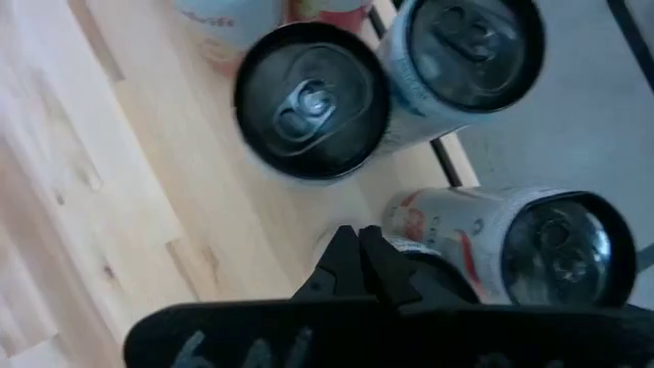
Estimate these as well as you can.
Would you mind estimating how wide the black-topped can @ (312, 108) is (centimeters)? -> 5.2 cm
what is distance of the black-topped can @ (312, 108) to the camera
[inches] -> 4.4 in
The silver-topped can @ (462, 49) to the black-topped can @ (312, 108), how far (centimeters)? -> 5.9 cm
